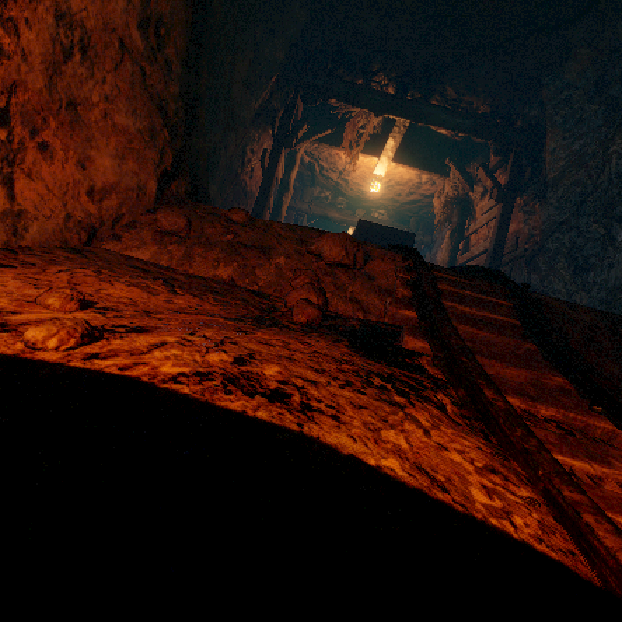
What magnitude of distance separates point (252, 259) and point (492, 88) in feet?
23.2

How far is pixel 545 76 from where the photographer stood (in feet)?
24.1

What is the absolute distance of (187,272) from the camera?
2.85m

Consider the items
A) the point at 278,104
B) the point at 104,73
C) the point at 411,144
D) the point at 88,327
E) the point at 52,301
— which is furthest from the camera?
the point at 411,144

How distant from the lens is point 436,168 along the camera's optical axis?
10.6 meters

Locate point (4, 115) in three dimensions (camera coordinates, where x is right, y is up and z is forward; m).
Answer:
(-1.55, 0.98, 2.23)

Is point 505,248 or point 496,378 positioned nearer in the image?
point 496,378

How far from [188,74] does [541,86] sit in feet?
20.2

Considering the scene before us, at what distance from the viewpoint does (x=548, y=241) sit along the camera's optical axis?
7.31 metres

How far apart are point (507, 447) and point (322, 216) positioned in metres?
13.2

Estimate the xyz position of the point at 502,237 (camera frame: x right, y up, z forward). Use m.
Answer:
(3.32, 1.28, 7.95)

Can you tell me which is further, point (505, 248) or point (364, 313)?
point (505, 248)

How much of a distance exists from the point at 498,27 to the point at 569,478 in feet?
24.9

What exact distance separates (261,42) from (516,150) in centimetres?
473

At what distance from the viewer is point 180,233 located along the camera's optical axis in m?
2.96

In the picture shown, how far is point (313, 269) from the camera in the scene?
3.04m

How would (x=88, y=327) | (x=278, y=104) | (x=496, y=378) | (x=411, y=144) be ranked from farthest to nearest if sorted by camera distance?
(x=411, y=144), (x=278, y=104), (x=496, y=378), (x=88, y=327)

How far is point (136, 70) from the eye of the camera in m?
2.96

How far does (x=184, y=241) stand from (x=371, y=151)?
8521mm

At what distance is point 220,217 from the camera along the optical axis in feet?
10.7

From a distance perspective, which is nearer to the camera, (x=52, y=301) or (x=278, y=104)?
(x=52, y=301)

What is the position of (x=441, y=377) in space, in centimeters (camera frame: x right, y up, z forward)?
(55, -28, 189)

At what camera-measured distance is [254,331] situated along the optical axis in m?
1.82
